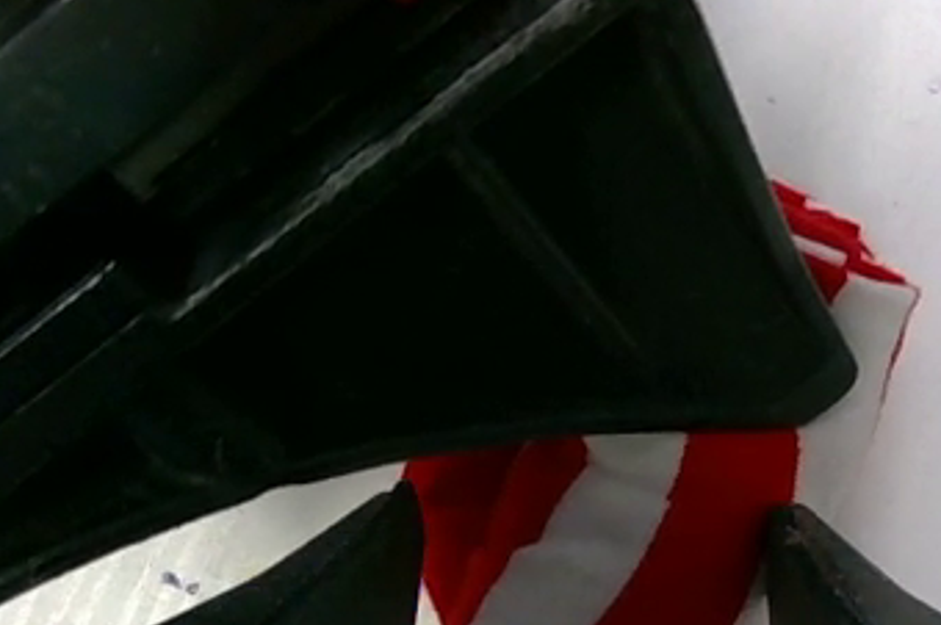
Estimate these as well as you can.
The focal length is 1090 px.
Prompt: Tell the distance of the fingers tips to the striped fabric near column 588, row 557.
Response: 0.008 metres

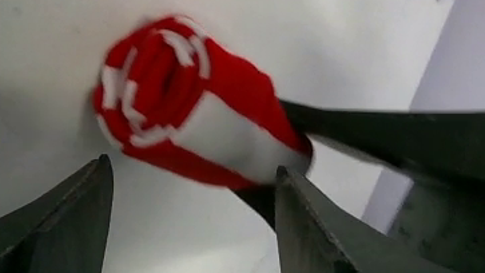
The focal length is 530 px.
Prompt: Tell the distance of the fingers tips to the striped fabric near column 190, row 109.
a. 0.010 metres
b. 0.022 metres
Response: b

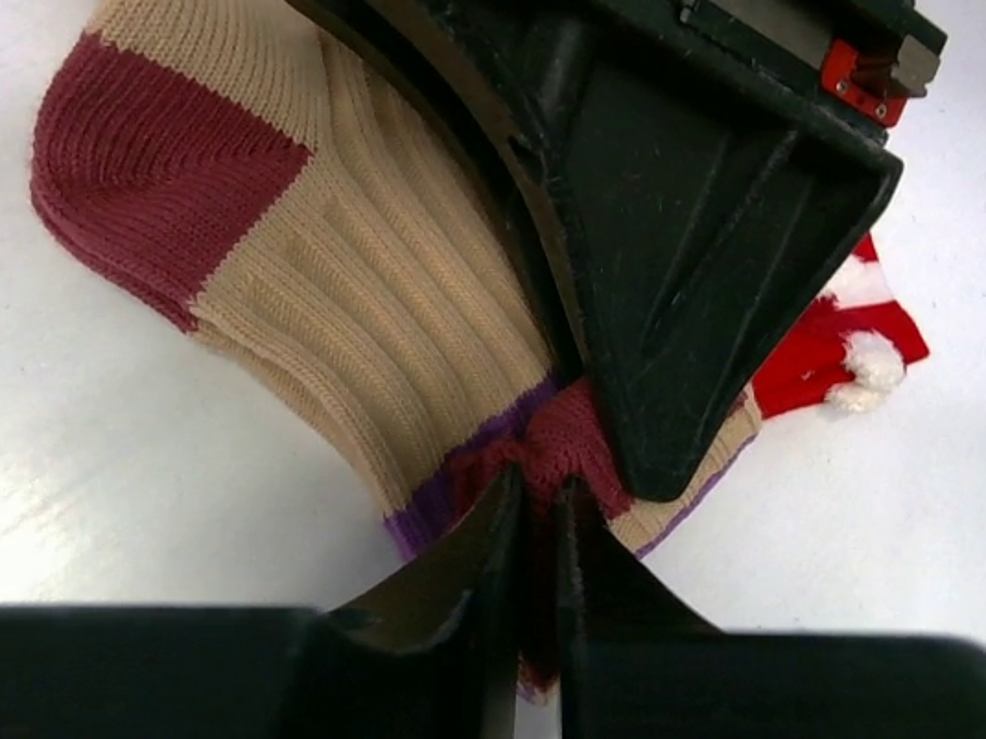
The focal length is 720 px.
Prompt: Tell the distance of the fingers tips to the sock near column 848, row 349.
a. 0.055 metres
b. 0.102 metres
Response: b

